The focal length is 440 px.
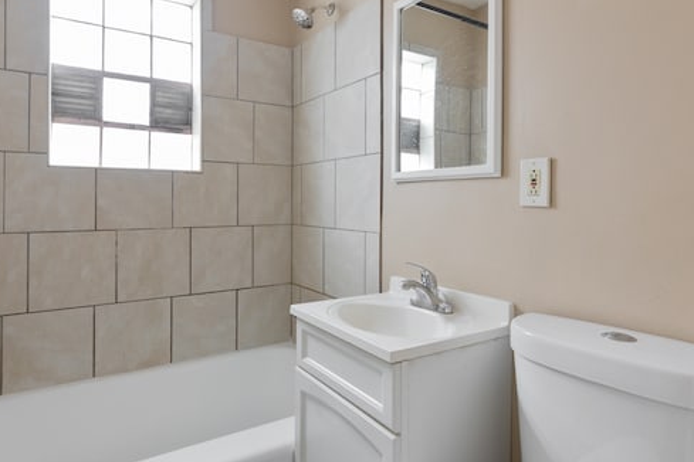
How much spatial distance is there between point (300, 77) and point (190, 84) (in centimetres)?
55

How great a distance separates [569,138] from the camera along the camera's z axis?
118 cm

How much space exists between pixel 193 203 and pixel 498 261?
1.38 metres

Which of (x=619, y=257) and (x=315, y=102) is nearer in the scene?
(x=619, y=257)

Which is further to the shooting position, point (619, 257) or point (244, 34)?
point (244, 34)

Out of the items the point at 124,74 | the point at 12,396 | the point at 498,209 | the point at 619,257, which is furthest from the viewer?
the point at 124,74

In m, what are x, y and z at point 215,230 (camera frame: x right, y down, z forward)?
(-0.64, 0.00, 2.10)

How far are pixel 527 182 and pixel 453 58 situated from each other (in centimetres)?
51

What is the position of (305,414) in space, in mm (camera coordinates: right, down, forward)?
(-129, 567, 1340)

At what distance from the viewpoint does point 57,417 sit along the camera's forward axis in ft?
5.50

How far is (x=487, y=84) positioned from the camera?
1364mm

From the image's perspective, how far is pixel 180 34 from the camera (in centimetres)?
215

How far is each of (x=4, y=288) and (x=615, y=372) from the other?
199cm

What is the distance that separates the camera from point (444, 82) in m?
1.52

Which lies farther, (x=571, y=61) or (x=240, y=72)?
(x=240, y=72)

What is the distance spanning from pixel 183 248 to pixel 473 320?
1.35 m

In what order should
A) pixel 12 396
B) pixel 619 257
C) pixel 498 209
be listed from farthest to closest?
pixel 12 396, pixel 498 209, pixel 619 257

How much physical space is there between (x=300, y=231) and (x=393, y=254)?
71 centimetres

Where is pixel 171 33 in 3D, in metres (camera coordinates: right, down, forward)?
(-0.87, -0.97, 2.13)

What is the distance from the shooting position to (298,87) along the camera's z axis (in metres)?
2.29

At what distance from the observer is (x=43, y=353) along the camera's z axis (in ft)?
5.59

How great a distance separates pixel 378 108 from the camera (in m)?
1.79

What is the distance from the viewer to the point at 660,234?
1.02 meters
